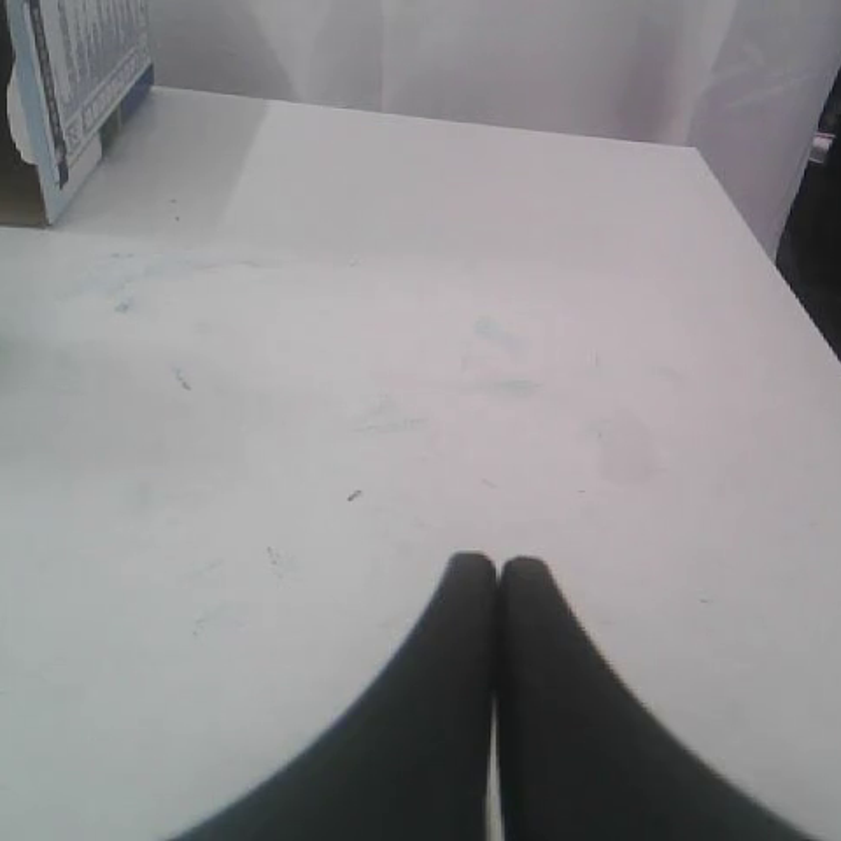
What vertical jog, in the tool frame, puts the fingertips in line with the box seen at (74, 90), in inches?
2.3 inches up.
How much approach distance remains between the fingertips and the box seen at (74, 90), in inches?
14.3 inches.
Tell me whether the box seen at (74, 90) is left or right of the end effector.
Left.
